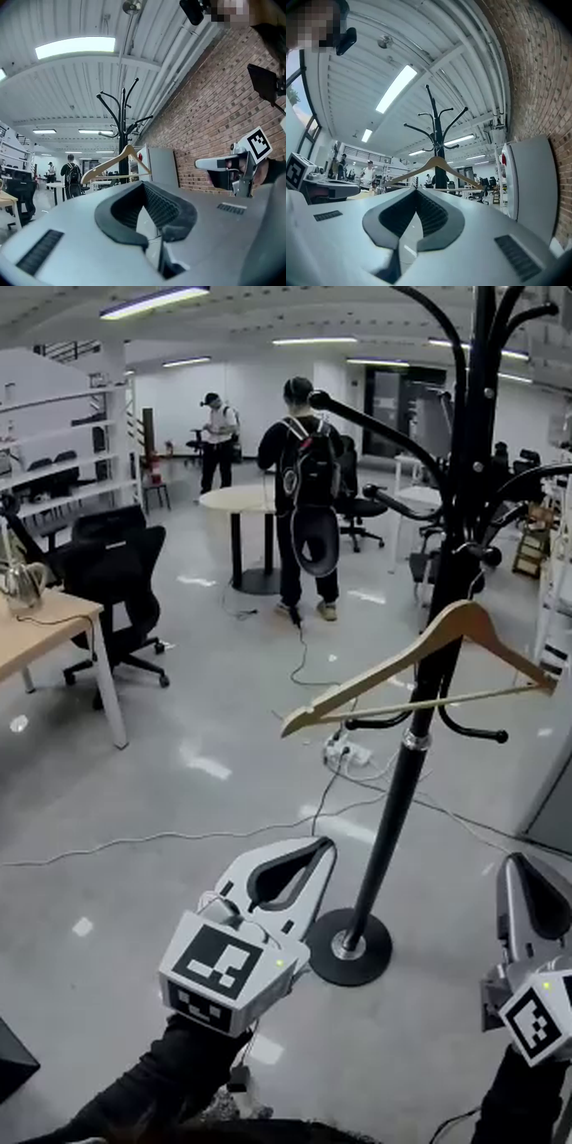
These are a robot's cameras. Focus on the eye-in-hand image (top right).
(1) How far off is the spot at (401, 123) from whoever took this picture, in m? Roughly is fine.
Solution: Roughly 2.64 m from the viewpoint.
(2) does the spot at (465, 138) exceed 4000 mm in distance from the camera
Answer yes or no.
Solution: no
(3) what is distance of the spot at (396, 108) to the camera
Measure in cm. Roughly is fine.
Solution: Maybe 184 cm.
